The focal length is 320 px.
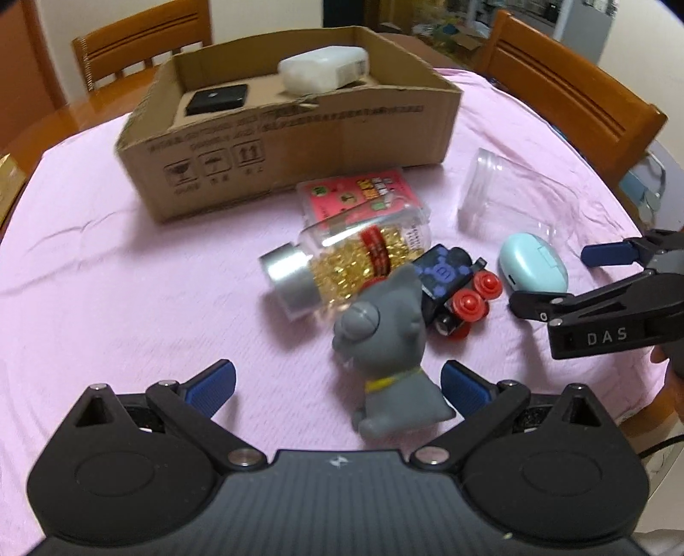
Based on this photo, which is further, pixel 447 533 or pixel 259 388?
pixel 259 388

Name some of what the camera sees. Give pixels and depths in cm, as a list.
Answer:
- white bottle (325, 69): 26.3 cm
- cardboard box (299, 141): 19.9 cm
- pink card pack (364, 193): 22.4 cm

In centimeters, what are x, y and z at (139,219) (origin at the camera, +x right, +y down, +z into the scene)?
(-16.2, -5.5, 22.0)

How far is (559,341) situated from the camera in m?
0.12

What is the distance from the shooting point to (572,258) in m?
0.21

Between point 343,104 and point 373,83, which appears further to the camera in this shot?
point 373,83

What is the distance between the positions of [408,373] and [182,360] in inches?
4.93

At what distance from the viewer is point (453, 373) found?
0.12 metres

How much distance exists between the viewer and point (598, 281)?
20.3 centimetres

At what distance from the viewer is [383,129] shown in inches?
8.15

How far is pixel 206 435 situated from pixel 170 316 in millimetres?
136

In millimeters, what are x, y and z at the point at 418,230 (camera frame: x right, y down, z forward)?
(51, -36, 197)

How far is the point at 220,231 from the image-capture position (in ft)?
0.70

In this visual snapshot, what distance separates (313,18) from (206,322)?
7.053ft

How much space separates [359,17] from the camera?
2.70 m

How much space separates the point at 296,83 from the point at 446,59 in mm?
364

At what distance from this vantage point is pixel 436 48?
249.3 centimetres

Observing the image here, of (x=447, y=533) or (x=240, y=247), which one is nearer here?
(x=447, y=533)
